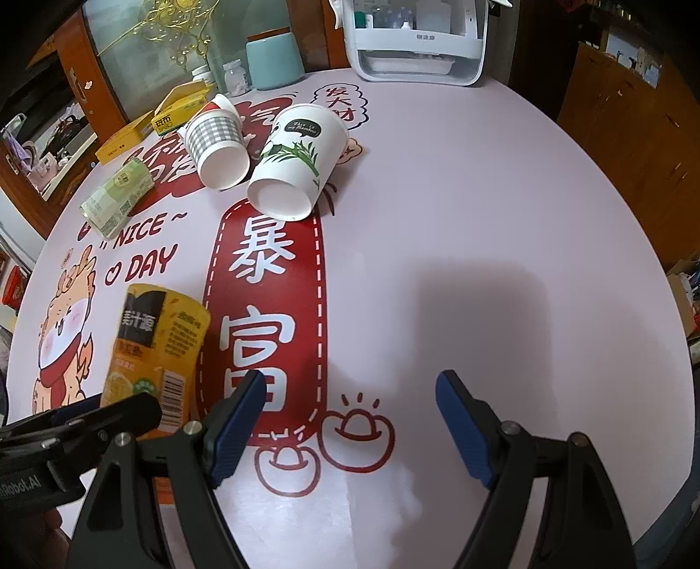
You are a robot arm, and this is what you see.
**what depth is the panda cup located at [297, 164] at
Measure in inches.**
In this image, the depth of the panda cup located at [297, 164] is roughly 6.6 inches.

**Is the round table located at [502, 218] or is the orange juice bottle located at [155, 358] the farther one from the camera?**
Comparing the orange juice bottle located at [155, 358] and the round table located at [502, 218], the more distant object is the round table.

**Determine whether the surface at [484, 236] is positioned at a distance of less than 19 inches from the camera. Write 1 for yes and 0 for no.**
1

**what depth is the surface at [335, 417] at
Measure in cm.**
Along the camera's viewing axis, the surface at [335, 417] is 14.2 centimetres out.

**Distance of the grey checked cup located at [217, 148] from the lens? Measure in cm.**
Seen from the camera, the grey checked cup located at [217, 148] lies at a depth of 19.5 centimetres.

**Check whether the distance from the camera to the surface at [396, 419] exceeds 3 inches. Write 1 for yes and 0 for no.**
1

